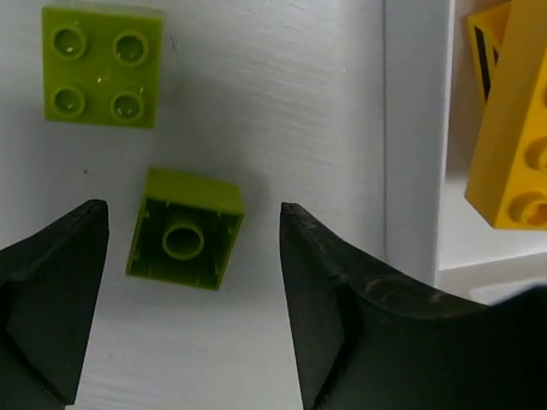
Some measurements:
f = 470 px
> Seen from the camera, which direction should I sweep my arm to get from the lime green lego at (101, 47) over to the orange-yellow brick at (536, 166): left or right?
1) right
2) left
1)
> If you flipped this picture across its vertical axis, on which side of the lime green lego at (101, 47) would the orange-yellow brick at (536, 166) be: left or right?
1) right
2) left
2)
